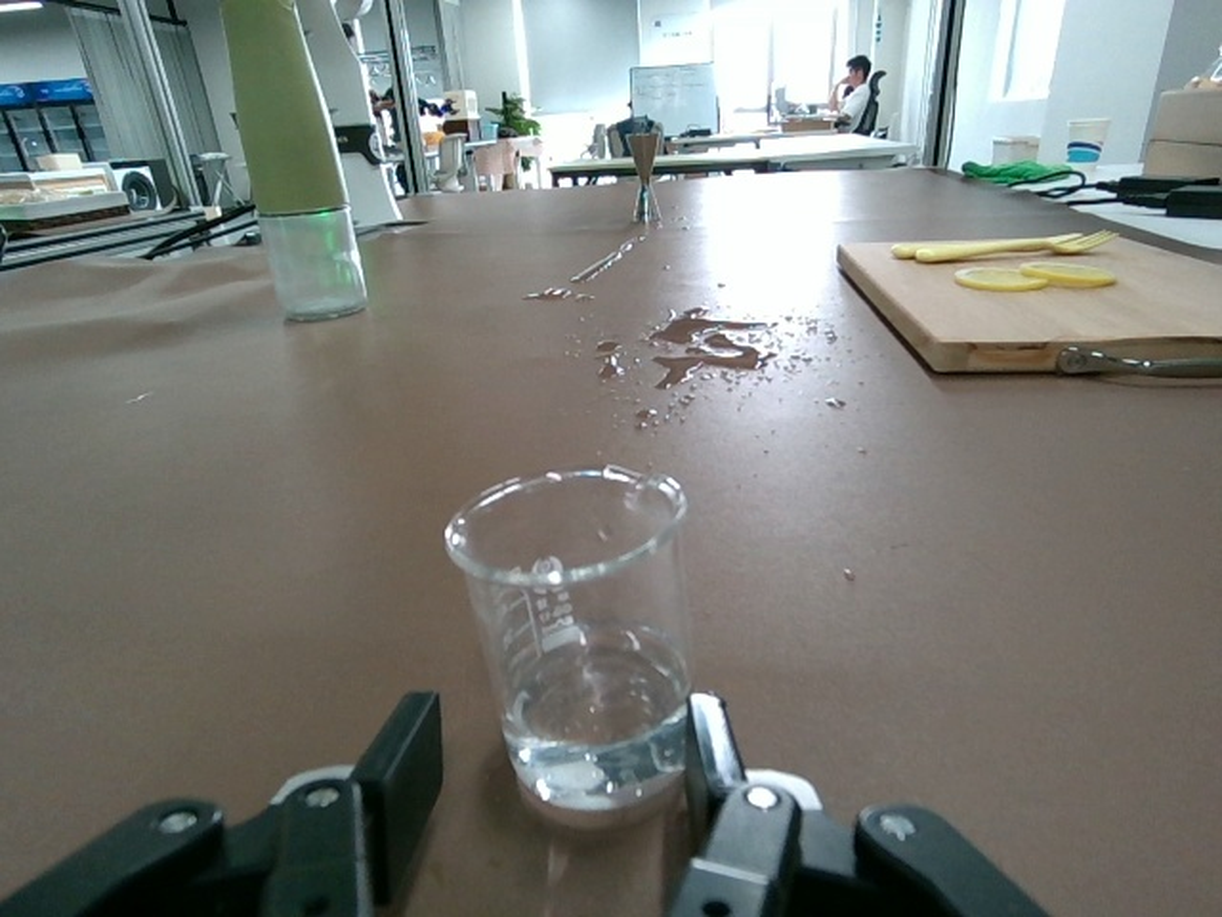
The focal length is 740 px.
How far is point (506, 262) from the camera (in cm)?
79.7
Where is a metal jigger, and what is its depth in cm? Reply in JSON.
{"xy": [642, 144], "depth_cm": 101.7}
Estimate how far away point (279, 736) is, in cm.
17.9
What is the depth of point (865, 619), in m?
0.21
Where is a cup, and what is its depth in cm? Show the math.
Pixel: (566, 554)
Opposite edges: (565, 473), (572, 827)
Apparent size = sqrt((572 - 565)**2 + (827 - 473)**2) = 354 px
Physical size ~ 7.8 cm
Distance from the camera = focal length * physical size / apparent size = 740 * 7.8 / 354 = 16.3 cm
